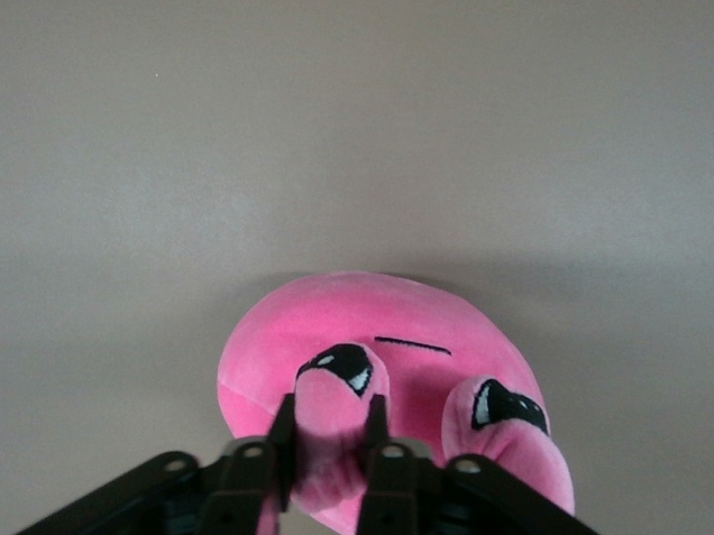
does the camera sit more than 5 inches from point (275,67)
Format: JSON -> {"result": true}
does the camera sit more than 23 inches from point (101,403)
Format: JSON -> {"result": false}
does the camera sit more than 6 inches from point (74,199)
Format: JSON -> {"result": true}
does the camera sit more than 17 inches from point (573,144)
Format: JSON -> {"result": false}
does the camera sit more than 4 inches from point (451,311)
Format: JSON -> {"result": true}
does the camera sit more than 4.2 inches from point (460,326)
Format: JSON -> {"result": true}
